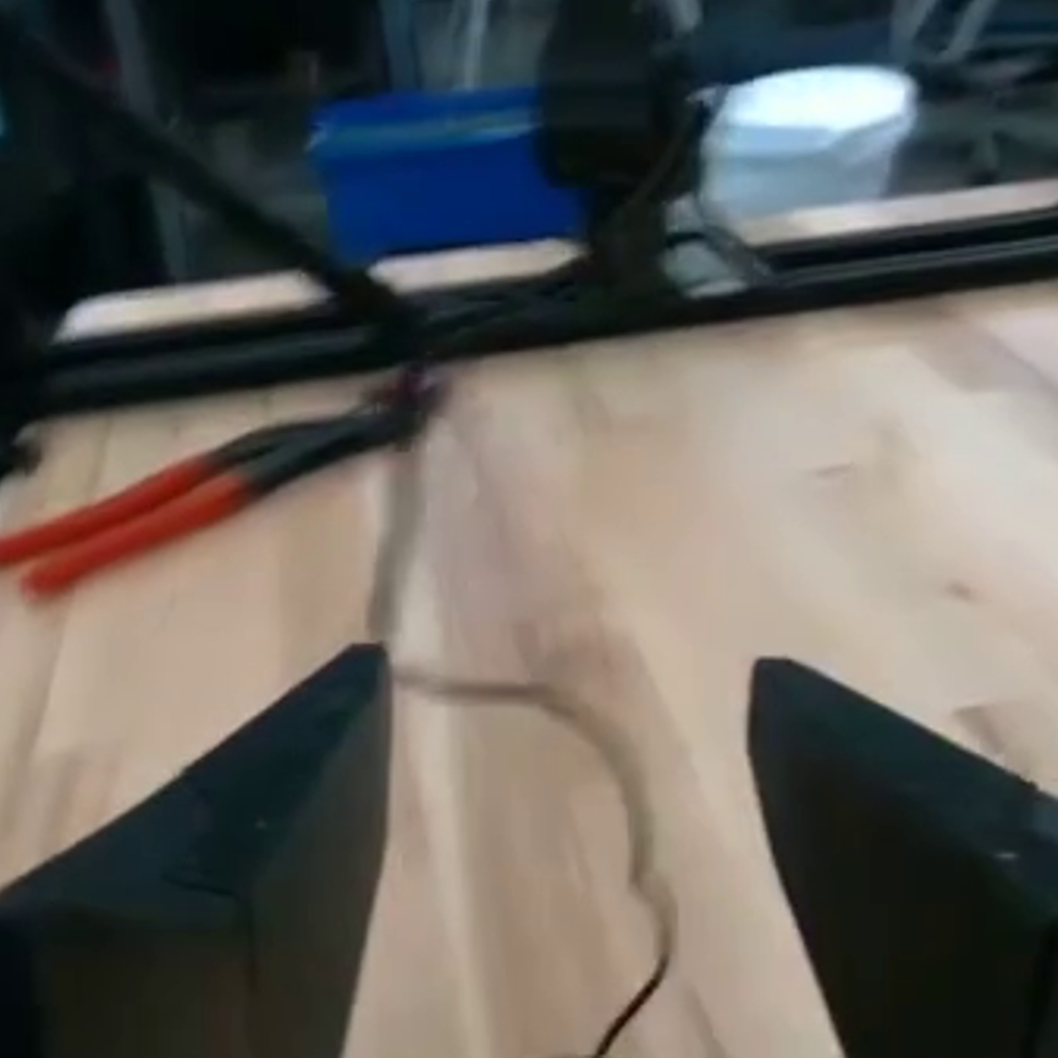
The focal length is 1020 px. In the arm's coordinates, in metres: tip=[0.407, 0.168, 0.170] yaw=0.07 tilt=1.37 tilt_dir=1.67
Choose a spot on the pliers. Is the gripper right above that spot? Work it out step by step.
Pliers: at (215, 481)
Where the gripper would land: below the image
Offset right in the image ≈ -0.156 m
Offset up in the image ≈ 0.330 m
Image right, in the arm's axes = (cos(yaw), sin(yaw)) = (cos(0.07), sin(0.07)) = (0.998, 0.070)
Image up, in the arm's axes = (-sin(yaw), cos(yaw)) = (-0.070, 0.998)
Move = offset right * image right + offset up * image up = -0.156 * (0.998, 0.070) + 0.330 * (-0.070, 0.998) = (-0.179, 0.318) m
New position = tip + move = (0.407, 0.168) + (-0.179, 0.318) = (0.228, 0.486) m
Distance to move = sqrt((-0.179)^2 + 0.318^2) = 0.365 m
Lined up (within 0.02 m)? 0.365 >= 0.02, so no
